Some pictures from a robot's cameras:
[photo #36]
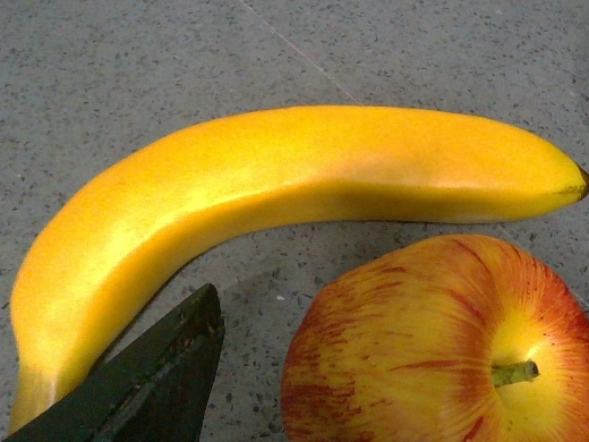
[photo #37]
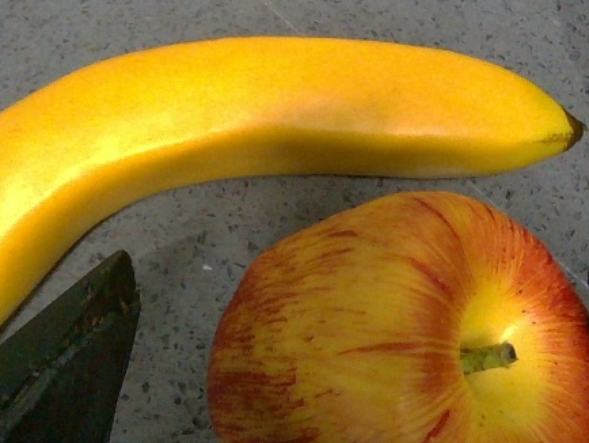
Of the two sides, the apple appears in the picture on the right.
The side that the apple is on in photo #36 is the right.
